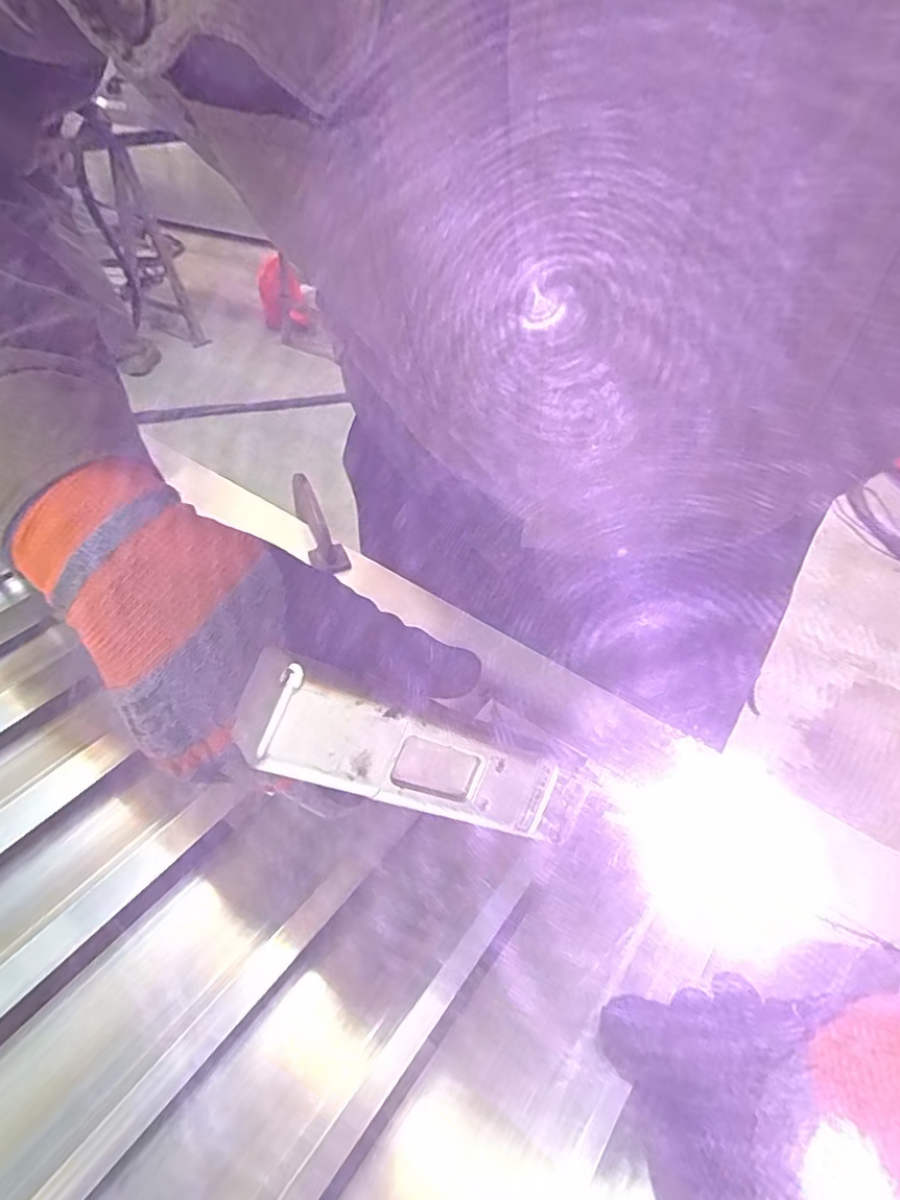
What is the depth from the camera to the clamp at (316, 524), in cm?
47.9
